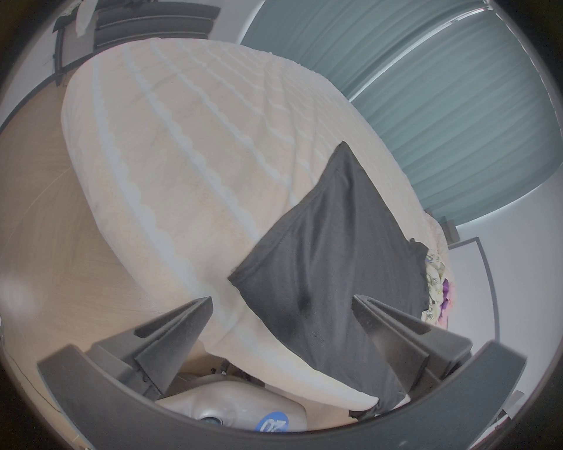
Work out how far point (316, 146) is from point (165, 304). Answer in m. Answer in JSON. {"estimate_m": 0.341}
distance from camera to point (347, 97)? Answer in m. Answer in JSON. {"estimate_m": 1.114}
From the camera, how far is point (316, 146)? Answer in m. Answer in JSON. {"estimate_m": 0.290}
